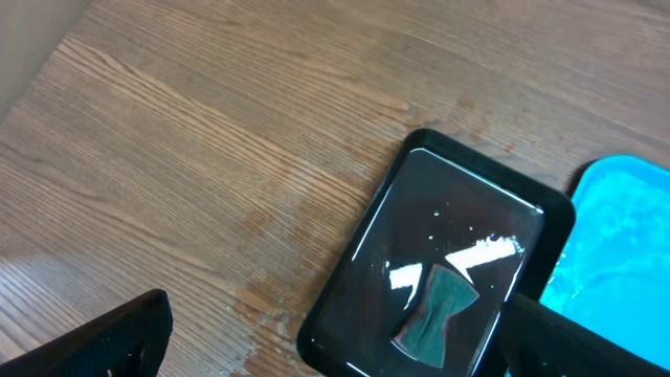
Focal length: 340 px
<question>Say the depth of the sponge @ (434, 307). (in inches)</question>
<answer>approximately 14.3 in</answer>
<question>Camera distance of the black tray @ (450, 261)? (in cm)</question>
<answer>approximately 37.1 cm</answer>
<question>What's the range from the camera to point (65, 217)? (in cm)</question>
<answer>approximately 41.5 cm</answer>
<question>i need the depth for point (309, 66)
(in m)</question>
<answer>approximately 0.434 m</answer>
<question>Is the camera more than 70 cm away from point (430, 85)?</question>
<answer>no</answer>
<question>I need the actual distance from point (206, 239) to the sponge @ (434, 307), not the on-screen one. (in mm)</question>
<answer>approximately 268 mm</answer>
